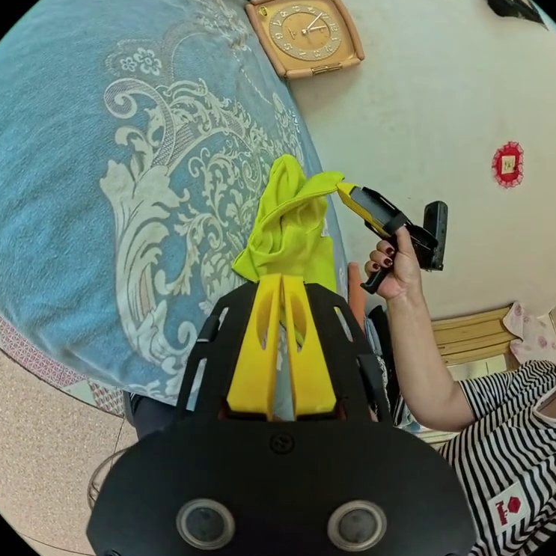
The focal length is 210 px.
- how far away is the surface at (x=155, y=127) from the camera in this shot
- 6 inches.
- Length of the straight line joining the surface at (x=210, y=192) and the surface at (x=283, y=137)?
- 18 inches.
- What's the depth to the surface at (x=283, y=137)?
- 21 inches.
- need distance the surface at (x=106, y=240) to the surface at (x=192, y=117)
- 7 inches.
